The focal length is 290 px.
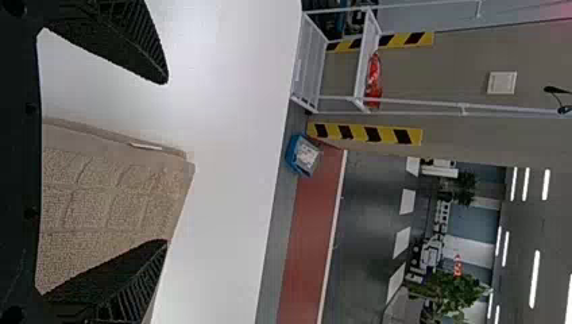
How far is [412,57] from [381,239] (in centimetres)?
368.1

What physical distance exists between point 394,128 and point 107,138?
1816 mm

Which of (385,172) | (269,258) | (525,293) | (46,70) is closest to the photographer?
(46,70)

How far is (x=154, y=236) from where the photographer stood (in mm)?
275

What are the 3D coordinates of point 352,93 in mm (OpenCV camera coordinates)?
(459, -461, 2013)

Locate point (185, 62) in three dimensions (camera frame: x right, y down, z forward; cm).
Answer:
(-9.8, -9.5, 28.2)

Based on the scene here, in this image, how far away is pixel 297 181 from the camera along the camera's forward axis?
217.5 cm

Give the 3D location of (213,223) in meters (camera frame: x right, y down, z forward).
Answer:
(-0.083, 0.072, 0.337)

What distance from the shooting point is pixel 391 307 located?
20.514 feet

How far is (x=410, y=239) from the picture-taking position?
7.815 metres

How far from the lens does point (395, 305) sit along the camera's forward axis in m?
6.521

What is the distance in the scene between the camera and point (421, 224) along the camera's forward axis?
31.520ft

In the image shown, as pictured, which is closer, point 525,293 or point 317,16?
point 317,16

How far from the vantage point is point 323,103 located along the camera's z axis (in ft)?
6.851

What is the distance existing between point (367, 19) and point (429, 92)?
57.1cm

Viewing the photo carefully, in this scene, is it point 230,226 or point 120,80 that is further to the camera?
point 230,226

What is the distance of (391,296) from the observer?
252.73 inches

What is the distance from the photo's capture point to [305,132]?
7.110 feet

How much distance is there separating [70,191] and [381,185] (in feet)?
14.926

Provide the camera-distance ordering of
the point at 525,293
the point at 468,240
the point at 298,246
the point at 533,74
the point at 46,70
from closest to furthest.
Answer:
1. the point at 46,70
2. the point at 533,74
3. the point at 298,246
4. the point at 525,293
5. the point at 468,240

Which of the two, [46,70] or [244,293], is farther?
[244,293]

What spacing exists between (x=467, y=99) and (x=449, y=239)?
42.011 feet

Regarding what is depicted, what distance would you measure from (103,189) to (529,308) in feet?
29.661
